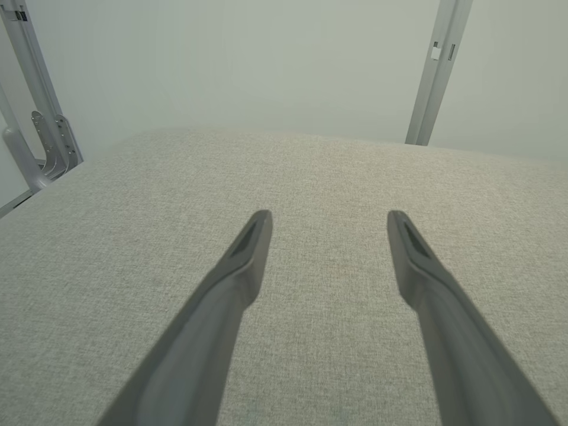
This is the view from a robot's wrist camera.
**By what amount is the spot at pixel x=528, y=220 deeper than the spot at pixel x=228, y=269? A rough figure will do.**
About 19 cm

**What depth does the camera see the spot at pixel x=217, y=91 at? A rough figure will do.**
About 75 cm

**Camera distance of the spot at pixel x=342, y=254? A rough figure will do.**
About 24 cm

